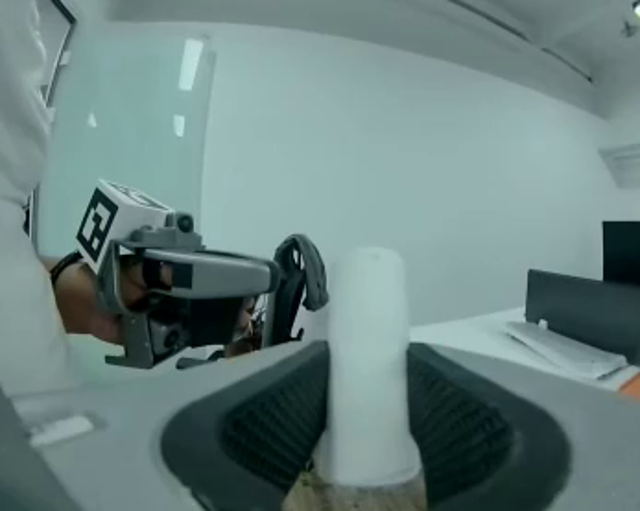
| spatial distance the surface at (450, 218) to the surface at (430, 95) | 3 feet. |
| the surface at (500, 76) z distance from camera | 6 feet. |
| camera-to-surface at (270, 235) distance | 6 feet. |
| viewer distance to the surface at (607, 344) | 2 feet. |
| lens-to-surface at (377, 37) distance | 6 feet. |
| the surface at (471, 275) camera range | 6 feet. |
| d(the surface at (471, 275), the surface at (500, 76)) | 6 feet. |
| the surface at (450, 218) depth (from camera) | 6 feet. |
